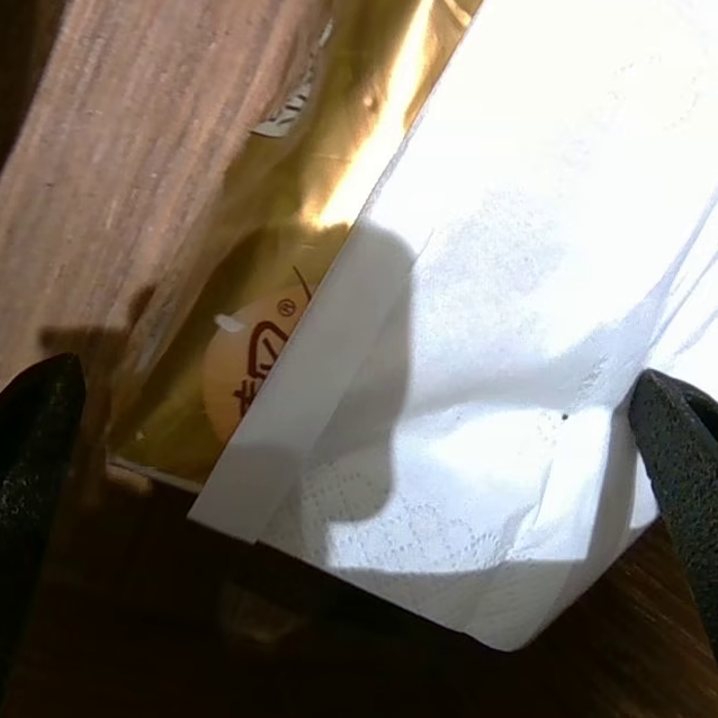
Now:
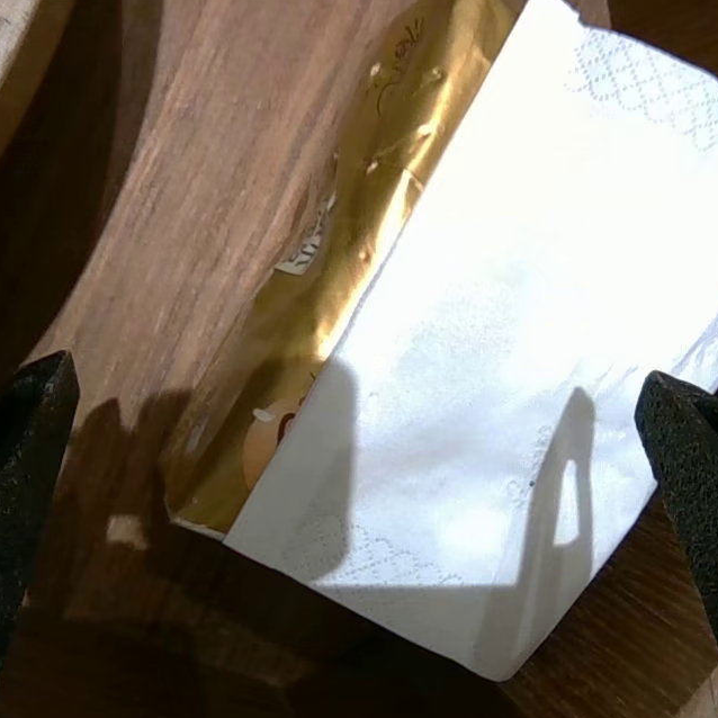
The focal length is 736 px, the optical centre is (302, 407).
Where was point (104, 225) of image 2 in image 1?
[35, 89]
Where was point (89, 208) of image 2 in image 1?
[15, 66]
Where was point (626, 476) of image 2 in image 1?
hidden
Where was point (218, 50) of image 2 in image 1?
out of view
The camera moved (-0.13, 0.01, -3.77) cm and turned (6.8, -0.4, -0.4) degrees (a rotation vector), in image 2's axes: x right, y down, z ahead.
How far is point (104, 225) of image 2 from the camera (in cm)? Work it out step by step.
In image 1: (35, 89)
Lens distortion: small
Without the rotation = (35, 89) rotated by (-6.8, 0.4, 0.4) degrees = (54, 187)
Parallax in x = 54 − 104 = -50 px
Pixels from centre = 54 − 302 = -248 px
Depth = (focal length × move right − pixels from centre × move ahead) / parallax = (736 × (-0.13) − (-248) × (-3.77)) / (-50) = (-95.68 − 934.96) / (-50) = -1030.64 / (-50) = 20.6 cm
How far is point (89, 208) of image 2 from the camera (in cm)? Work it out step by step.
In image 1: (15, 66)
Lens distortion: small
Without the rotation = (15, 66) rotated by (-6.8, 0.4, 0.4) degrees = (36, 166)
Parallax in x = 36 − 89 = -53 px
Pixels from centre = 36 − 302 = -266 px
Depth = (focal length × move right − pixels from centre × move ahead) / parallax = (736 × (-0.13) − (-266) × (-3.77)) / (-53) = (-95.68 − 1002.82) / (-53) = -1098.5 / (-53) = 20.7 cm
